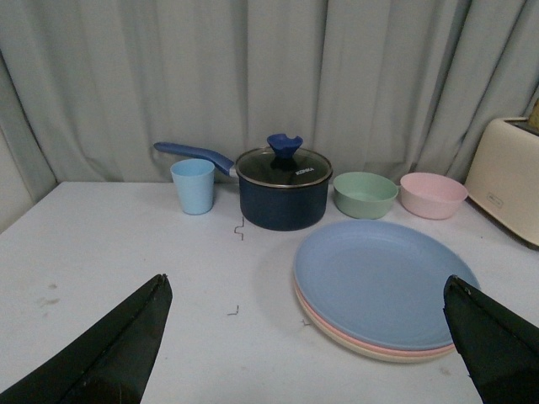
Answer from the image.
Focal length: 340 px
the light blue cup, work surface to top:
8.5 centimeters
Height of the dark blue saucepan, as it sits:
13.2 centimeters
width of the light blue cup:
6.5 centimeters
